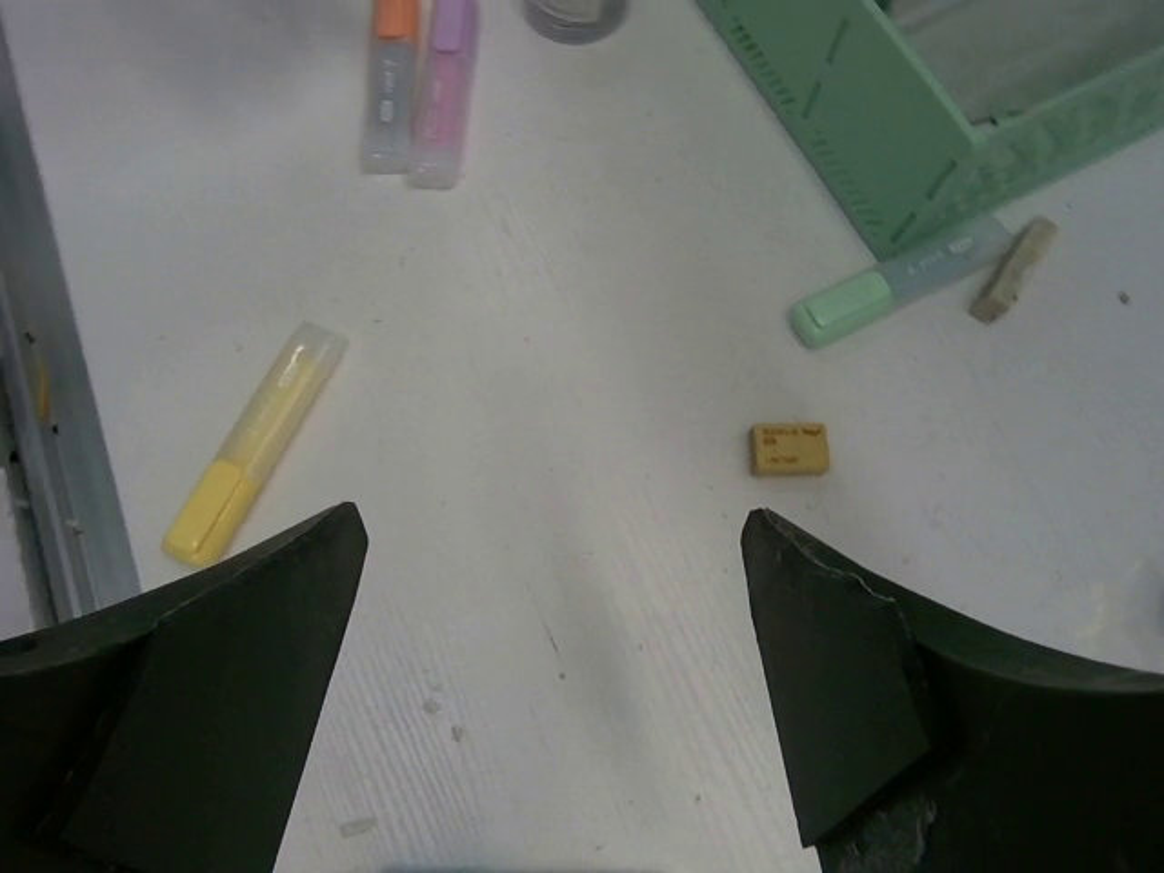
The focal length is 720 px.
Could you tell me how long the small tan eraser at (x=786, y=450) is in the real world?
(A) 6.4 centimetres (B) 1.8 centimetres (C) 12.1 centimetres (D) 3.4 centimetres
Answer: (D)
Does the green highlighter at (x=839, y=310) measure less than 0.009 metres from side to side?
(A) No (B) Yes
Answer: (A)
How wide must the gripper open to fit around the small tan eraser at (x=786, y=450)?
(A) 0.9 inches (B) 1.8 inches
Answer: (A)
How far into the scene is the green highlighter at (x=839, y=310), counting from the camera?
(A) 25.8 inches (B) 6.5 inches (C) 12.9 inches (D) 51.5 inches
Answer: (C)
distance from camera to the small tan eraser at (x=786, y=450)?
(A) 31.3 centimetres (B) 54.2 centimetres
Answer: (A)
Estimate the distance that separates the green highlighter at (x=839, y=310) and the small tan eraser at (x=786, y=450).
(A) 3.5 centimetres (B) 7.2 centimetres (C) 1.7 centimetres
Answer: (B)
